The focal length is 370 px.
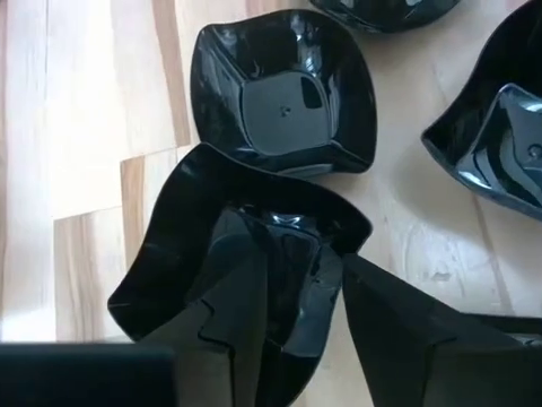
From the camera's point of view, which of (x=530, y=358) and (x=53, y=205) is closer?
(x=530, y=358)

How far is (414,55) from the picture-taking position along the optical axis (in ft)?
0.633

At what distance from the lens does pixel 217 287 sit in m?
0.081

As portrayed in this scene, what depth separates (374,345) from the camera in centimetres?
8.2

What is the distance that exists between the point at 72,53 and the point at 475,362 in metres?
0.287

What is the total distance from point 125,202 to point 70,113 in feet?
0.257

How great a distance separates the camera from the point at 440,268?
0.169m

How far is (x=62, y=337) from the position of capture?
0.207 metres

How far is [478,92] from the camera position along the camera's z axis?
0.518ft

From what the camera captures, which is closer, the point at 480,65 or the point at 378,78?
the point at 480,65

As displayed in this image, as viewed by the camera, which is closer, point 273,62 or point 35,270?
point 273,62

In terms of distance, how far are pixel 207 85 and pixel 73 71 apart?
12.2cm

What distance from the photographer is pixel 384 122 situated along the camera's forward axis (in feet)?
0.622

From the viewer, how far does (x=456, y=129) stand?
15.7cm

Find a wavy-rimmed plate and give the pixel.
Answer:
(180,266)

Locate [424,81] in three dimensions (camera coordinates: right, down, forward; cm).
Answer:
(7.9, -6.3, 18.9)

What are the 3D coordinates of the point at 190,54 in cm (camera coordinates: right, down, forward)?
(-5.0, -9.2, 22.6)

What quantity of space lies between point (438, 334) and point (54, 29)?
12.02 inches
